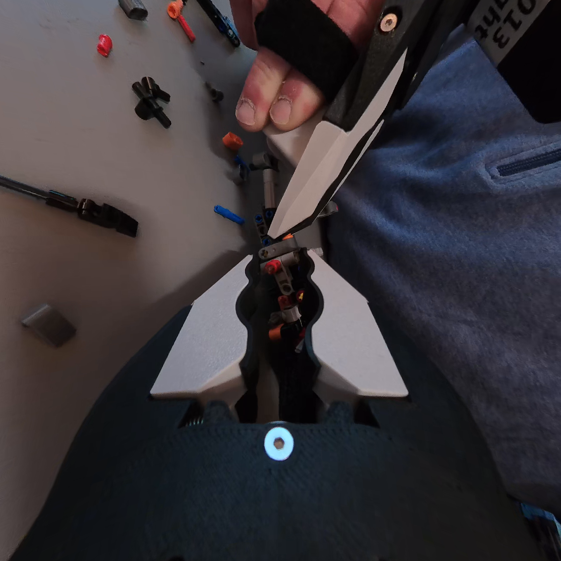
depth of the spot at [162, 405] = 60 millimetres
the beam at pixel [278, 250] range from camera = 142 millimetres
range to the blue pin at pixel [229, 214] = 164 millimetres
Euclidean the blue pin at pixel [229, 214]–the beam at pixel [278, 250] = 49 millimetres
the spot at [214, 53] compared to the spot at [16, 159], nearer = The spot at [16, 159]
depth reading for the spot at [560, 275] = 179 millimetres
